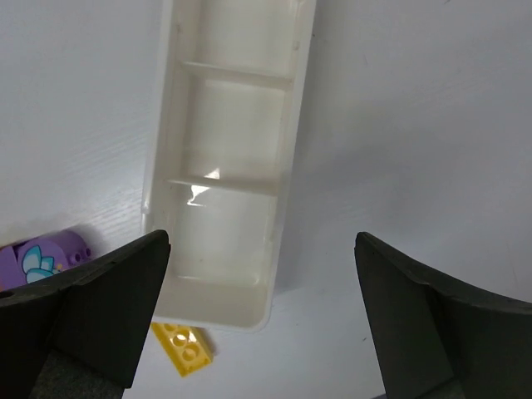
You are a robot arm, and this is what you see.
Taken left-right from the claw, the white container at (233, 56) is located 2.8 centimeters left.
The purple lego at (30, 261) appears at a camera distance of 25.5 centimeters.
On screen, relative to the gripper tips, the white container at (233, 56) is higher.
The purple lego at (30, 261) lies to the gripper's left.
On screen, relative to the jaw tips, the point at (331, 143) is higher.
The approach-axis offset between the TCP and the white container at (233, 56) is 18.2 centimeters.
